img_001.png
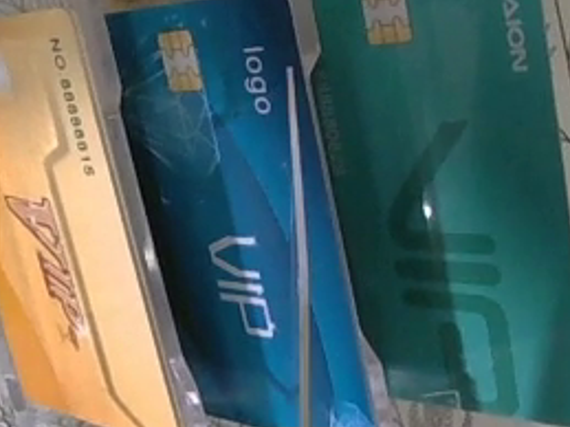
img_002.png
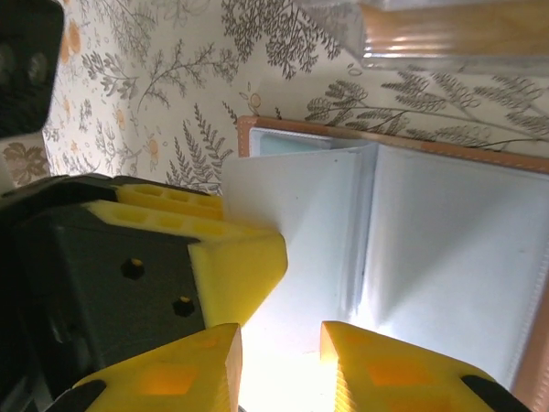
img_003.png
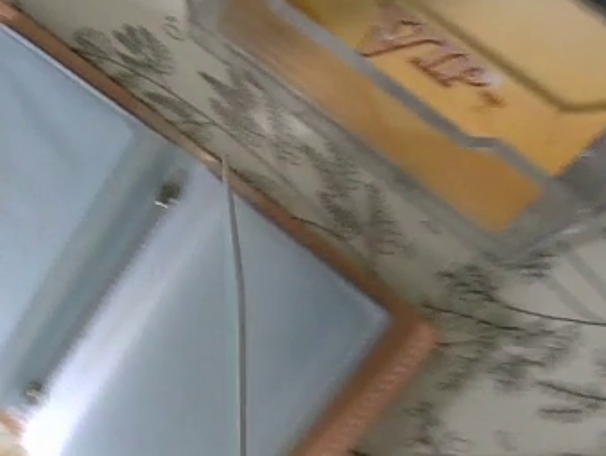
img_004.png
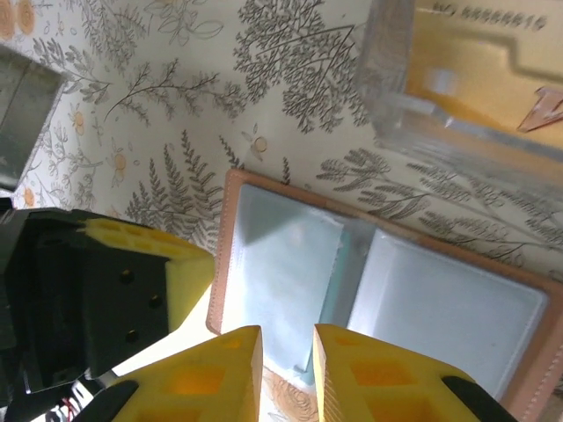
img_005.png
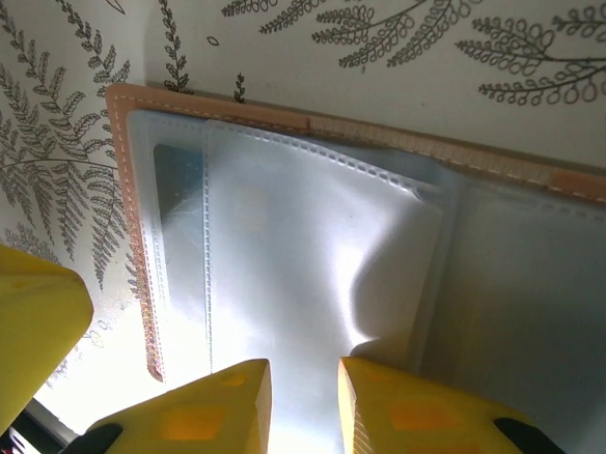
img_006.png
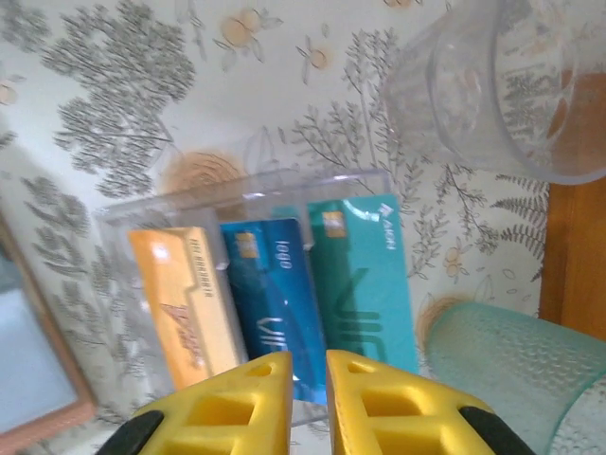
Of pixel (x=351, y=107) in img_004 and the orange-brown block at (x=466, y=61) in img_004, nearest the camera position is the orange-brown block at (x=466, y=61) in img_004.
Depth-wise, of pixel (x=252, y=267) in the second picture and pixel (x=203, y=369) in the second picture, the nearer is pixel (x=203, y=369) in the second picture.
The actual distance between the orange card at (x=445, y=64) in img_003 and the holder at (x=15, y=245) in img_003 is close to 4.8 in.
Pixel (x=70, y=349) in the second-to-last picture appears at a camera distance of 4.3 in.
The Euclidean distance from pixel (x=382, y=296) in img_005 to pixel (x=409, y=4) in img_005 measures 2.1 in.
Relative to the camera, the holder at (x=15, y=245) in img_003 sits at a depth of 7.4 in.
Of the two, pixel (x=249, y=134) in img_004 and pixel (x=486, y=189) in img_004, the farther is pixel (x=249, y=134) in img_004.
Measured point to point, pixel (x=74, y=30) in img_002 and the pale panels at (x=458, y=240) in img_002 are 14.8 in apart.
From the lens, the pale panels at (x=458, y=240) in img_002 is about 5.2 in away.
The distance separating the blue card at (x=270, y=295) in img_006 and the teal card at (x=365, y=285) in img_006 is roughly 1.6 in.
